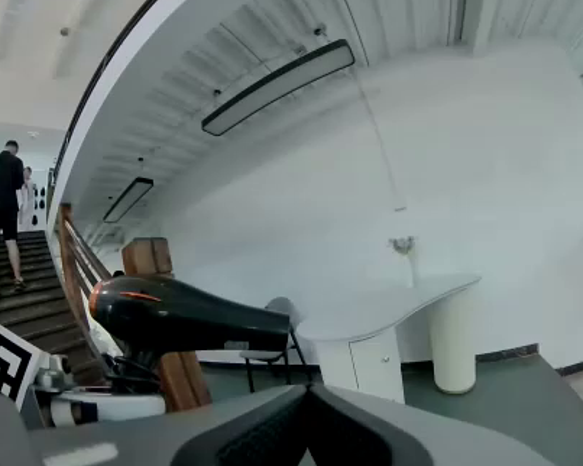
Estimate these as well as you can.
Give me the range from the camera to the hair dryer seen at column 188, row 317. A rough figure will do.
Roughly 0.2m from the viewpoint.
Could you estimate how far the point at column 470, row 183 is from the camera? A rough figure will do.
Depth: 1.3m.
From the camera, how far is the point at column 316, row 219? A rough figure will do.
The point at column 316, row 219 sits about 1.8m away.
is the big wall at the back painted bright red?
no, the back wall is white.
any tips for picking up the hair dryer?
grip it firmly around the handle or body and keep clear of the nozzle in case it's hot.
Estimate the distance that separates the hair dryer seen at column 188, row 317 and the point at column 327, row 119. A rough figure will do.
Straight line: 2.0m.
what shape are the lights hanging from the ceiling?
long and rectangular
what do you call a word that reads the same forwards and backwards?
a palindrome
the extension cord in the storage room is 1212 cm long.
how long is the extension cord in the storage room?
it's 1212 cm long.
